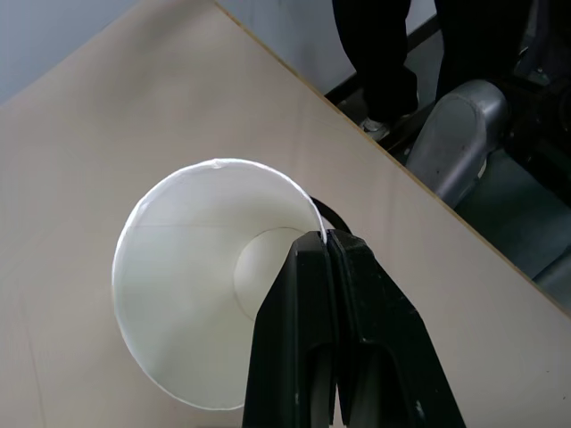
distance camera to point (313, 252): 0.08 meters
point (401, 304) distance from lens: 0.06 meters
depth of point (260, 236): 0.17 meters
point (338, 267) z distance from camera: 0.07 meters
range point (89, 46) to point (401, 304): 0.58 meters
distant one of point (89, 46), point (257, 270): Point (89, 46)
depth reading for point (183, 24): 0.45 meters
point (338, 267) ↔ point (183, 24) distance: 0.47 meters
